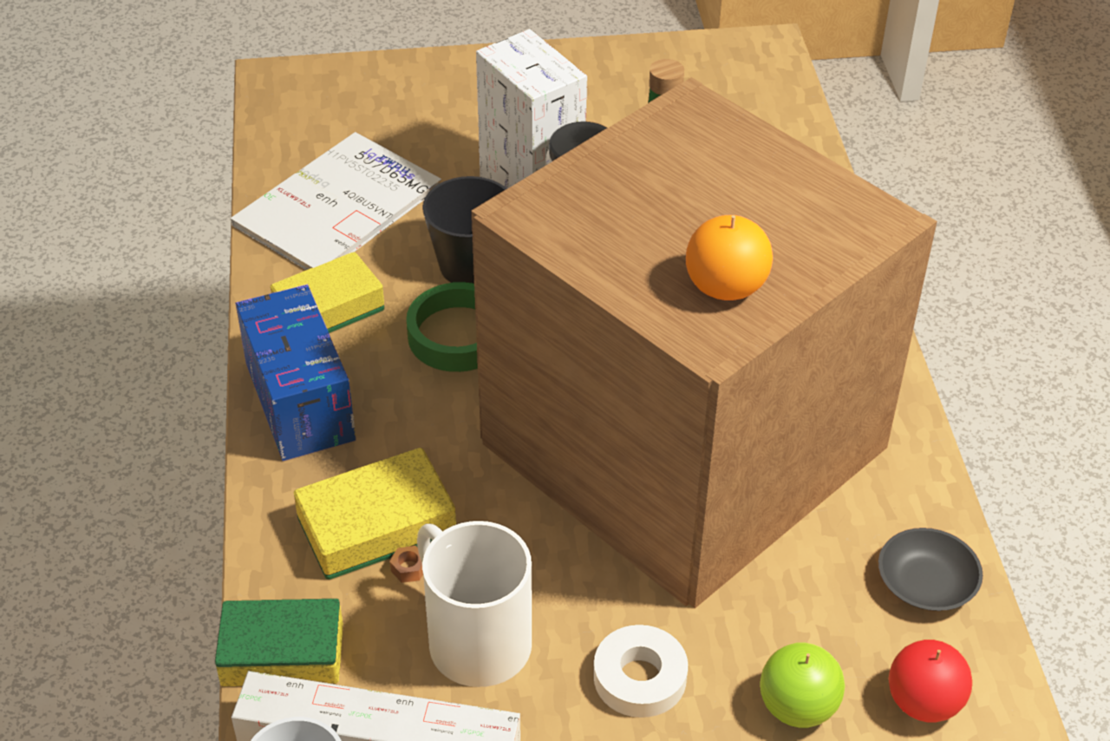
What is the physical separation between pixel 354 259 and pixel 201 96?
150.4cm

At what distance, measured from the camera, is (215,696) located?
210.9cm

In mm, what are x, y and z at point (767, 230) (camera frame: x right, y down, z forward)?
(161, -106, 1272)

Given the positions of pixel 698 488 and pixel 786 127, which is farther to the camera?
pixel 786 127

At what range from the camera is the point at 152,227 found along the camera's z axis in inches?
107.37

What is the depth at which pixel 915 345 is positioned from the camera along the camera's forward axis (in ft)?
5.095

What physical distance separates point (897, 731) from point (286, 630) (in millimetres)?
468

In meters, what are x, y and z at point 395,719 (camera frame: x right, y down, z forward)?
(-0.116, 0.253, 1.224)

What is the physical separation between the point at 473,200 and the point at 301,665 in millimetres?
527

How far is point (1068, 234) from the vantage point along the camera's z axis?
2727mm

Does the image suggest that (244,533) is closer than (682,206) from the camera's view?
No

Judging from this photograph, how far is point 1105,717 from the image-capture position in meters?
2.095

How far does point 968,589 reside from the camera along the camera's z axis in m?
1.346

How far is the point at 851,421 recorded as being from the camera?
1371mm

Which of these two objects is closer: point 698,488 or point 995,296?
point 698,488

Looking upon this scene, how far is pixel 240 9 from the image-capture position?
3161 mm

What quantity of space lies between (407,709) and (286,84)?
2.744 feet
